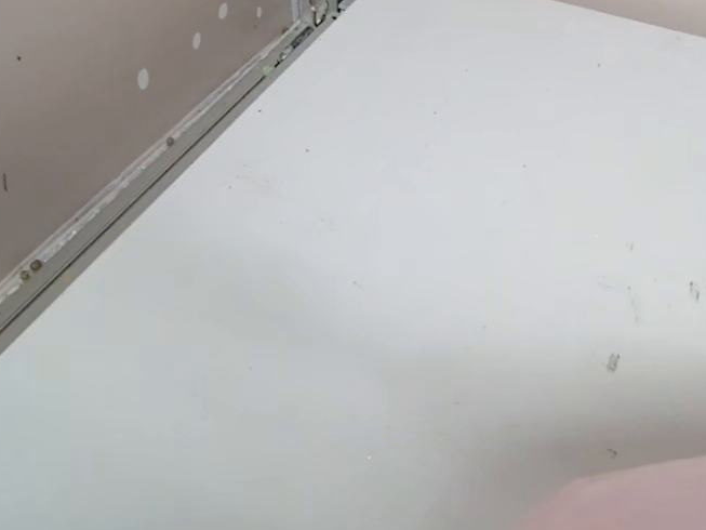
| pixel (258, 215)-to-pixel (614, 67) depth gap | 9.7 cm. |
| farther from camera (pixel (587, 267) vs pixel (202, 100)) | Pixel (202, 100). |
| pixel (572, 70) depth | 41.3 cm. |
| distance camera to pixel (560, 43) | 43.3 cm. |
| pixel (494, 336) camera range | 27.6 cm. |
